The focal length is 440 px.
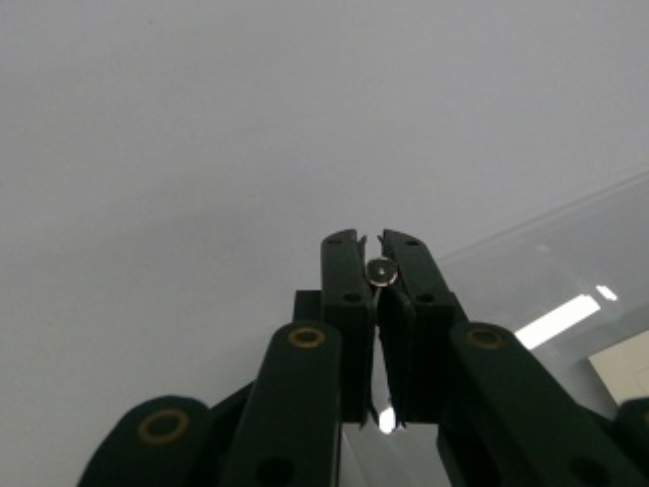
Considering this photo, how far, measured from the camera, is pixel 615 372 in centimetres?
14.7

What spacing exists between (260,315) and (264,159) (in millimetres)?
57

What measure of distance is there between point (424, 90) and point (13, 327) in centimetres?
16.8

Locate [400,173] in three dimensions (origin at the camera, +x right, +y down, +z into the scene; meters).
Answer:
(0.028, -0.026, 0.165)

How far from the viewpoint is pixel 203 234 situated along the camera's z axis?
0.151 m

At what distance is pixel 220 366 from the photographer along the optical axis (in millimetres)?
138

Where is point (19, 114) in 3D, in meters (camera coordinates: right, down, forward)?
(-0.110, -0.047, 0.158)

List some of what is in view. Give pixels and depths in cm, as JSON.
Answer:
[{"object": "small metal pin", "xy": [382, 270], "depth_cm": 9.3}]

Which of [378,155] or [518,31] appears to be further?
[518,31]

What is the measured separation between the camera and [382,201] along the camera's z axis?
16.0 cm

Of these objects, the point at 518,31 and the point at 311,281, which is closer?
the point at 311,281

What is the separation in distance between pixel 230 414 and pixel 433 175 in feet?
0.412

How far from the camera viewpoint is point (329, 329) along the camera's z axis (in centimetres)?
7.4

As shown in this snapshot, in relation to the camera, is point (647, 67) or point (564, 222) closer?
point (564, 222)

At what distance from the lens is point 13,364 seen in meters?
0.133

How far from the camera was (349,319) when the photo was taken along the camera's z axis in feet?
0.257

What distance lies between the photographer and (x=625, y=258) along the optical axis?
162 mm

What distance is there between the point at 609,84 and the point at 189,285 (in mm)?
190
